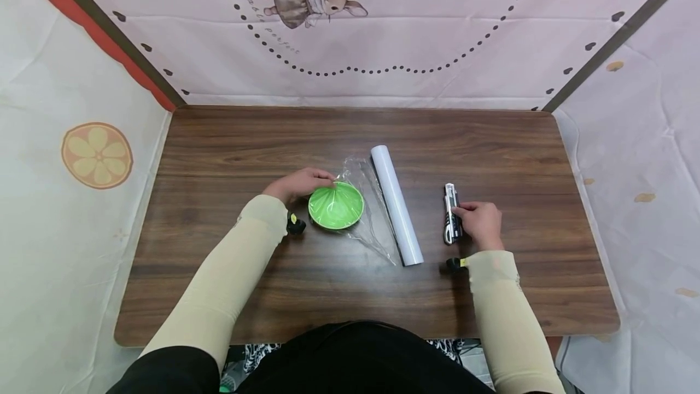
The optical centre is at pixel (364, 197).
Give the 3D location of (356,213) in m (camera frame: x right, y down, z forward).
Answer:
(-0.016, 0.036, 0.536)

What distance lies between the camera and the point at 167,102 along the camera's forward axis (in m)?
0.643

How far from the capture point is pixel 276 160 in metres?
0.627

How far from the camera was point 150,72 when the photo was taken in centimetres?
57.5

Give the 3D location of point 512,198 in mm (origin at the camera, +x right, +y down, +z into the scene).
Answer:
(353, 3, 630)

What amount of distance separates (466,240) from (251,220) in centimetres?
43.8

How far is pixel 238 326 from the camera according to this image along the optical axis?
513 millimetres

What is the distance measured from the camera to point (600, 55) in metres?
0.554

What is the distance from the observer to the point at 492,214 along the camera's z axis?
1.672 feet

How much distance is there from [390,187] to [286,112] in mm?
348

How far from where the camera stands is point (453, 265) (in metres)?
0.499

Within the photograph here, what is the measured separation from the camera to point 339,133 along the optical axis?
26.03 inches

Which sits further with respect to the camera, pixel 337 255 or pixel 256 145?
pixel 256 145

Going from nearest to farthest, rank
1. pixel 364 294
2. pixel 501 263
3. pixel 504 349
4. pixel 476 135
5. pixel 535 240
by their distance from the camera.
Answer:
pixel 504 349 < pixel 501 263 < pixel 364 294 < pixel 535 240 < pixel 476 135

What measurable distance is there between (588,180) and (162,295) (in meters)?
0.947

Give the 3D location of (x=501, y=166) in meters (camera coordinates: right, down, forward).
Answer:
(0.335, -0.083, 0.649)

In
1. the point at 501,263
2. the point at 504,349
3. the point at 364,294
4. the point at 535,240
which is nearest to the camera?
the point at 504,349

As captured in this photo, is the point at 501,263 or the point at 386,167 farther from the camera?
the point at 386,167

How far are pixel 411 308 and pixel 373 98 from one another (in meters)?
0.546

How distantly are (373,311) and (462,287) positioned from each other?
18.9 centimetres

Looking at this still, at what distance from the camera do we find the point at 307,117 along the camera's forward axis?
2.215ft

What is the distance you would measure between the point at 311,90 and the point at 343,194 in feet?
0.986

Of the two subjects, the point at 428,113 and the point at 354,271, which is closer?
the point at 354,271
